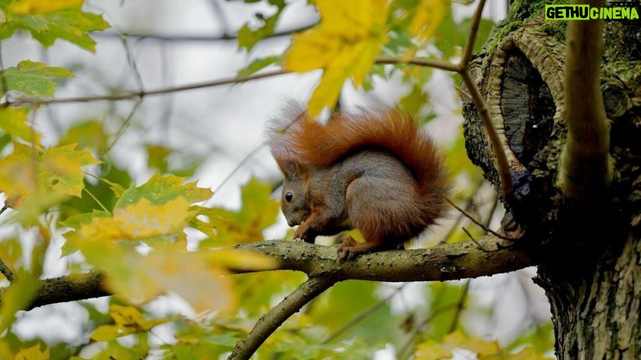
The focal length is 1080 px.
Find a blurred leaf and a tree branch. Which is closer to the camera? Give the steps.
Blurred leaf: at (163, 274), depth ≈ 93.3 cm
Tree branch: at (143, 93), depth ≈ 106.1 cm
Depths: 93.3 < 106.1
Closer: blurred leaf
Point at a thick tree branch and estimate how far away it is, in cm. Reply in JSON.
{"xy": [399, 260], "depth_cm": 131.5}
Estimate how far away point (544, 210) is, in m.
1.182
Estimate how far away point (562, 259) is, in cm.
121.4
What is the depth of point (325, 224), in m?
1.844
